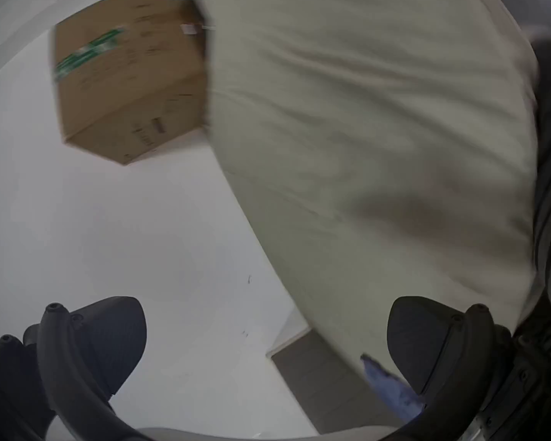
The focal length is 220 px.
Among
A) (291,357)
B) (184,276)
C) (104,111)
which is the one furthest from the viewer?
(291,357)

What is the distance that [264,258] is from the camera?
1.299m

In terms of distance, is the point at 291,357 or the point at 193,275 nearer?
the point at 193,275

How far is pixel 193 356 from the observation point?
1169 mm

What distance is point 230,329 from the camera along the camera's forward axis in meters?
1.248

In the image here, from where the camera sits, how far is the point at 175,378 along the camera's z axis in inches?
44.32

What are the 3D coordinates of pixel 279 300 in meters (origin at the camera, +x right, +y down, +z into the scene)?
(0.029, 0.518, 1.356)

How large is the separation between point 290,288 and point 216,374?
2.728ft

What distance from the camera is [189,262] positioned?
3.737 ft

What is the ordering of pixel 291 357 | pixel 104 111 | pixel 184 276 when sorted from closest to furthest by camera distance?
pixel 104 111, pixel 184 276, pixel 291 357

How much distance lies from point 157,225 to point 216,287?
19.13 inches

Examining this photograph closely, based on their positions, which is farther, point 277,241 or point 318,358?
point 318,358

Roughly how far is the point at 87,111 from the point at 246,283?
1154mm

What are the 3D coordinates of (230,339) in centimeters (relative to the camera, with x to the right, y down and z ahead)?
(-27.4, 77.1, 125.3)

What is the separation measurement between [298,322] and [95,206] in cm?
146.2

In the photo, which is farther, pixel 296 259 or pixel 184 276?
pixel 184 276

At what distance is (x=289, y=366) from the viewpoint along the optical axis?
1.224m

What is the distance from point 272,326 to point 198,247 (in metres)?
0.711

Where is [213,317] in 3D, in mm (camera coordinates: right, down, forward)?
(-363, 590, 1204)

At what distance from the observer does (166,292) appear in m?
1.096

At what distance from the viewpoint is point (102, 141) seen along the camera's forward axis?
0.521 meters

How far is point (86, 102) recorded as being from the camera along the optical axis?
40.5cm

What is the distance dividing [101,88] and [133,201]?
27.52 inches
